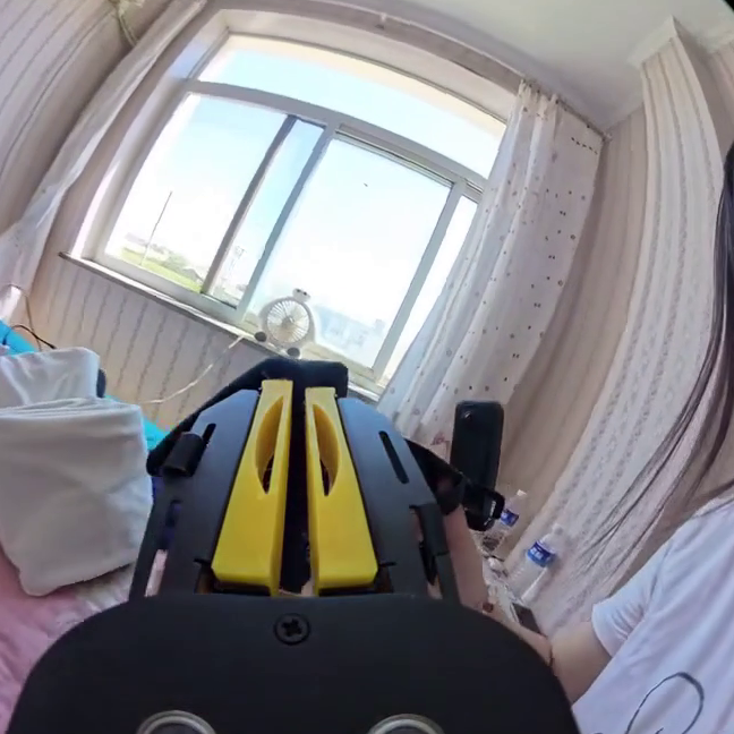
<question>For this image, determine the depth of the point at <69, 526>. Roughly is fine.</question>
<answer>Roughly 13 inches.</answer>
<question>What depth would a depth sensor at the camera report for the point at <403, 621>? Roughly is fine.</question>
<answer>I'd estimate 2 inches.</answer>
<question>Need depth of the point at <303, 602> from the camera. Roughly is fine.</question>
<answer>2 inches, roughly.</answer>
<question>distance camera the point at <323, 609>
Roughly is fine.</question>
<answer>That's 2 inches.</answer>
